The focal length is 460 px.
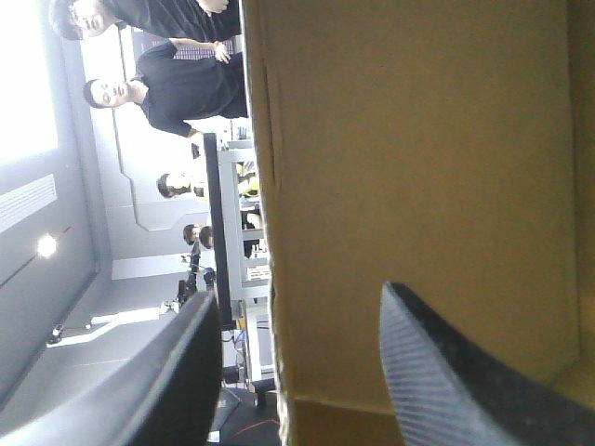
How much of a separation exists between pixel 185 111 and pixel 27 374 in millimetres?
2624

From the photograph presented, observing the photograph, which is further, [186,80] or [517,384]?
[186,80]

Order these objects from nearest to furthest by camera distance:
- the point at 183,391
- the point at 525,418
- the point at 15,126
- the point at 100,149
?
the point at 525,418
the point at 183,391
the point at 15,126
the point at 100,149

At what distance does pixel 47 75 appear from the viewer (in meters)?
4.087

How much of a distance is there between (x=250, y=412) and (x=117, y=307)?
11.184 feet

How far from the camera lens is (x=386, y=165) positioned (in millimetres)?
175

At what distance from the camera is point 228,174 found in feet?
5.622

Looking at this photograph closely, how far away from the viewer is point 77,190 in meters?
4.622

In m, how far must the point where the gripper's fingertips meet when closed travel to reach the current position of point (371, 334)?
0.067

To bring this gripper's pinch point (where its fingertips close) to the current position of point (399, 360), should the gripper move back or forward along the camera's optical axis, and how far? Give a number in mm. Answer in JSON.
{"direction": "back", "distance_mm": 20}

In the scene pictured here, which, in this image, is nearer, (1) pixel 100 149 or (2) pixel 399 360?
(2) pixel 399 360

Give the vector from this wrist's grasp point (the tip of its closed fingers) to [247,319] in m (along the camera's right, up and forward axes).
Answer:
(-0.191, -0.458, 1.770)

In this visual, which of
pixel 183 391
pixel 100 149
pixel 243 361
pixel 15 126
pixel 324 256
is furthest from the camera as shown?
pixel 100 149

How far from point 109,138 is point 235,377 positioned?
3281 millimetres

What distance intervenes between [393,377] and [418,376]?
0.019 meters

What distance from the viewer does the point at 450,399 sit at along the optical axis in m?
0.072

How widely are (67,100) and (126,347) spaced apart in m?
2.396

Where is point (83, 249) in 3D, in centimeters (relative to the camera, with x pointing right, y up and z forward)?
(-214.0, -50.2, 470.7)

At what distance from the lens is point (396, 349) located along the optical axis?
102mm

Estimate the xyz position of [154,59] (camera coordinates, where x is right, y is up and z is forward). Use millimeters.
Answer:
(-691, 703, 2300)

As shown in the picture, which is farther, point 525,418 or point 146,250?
point 146,250

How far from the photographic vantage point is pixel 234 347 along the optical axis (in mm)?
2098

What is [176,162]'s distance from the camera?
4.845 metres

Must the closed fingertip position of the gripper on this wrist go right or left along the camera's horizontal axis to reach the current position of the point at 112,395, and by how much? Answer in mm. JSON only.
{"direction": "left", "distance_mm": 30}

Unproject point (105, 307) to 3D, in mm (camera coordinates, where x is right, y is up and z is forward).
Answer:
(-1813, -1032, 4461)

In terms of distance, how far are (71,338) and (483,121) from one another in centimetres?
230.9

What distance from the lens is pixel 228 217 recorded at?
5.702 feet
